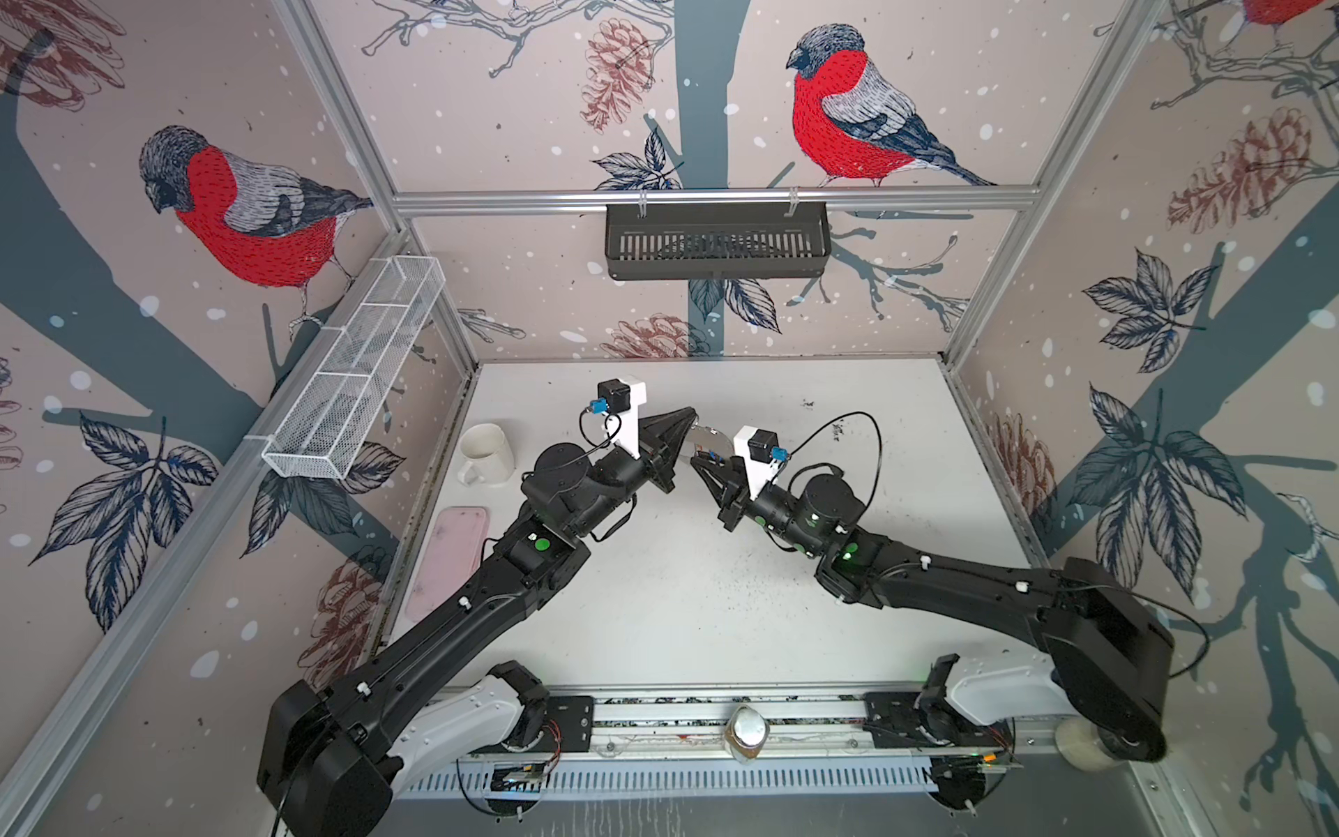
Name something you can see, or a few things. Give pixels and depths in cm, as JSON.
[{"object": "white wire mesh basket", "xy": [318, 434], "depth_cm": 72.3}, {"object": "aluminium base rail", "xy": [625, 724], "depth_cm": 75.9}, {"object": "white ceramic mug", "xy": [485, 448], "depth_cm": 101.2}]
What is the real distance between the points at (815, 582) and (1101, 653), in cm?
49.9
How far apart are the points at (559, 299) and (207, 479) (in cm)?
70.6
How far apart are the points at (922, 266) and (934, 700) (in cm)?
83.6
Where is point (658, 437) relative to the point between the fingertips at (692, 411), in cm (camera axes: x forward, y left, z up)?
-5.5, 4.2, -3.1
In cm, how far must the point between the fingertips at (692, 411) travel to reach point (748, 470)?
10.5
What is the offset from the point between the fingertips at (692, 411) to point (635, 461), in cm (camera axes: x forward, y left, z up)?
-6.1, 6.9, -5.8
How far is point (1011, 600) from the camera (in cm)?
47.2
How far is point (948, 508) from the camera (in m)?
0.970
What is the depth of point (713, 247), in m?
1.087
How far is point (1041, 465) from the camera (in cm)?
96.1
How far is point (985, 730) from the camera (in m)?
0.728
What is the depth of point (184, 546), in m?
0.552
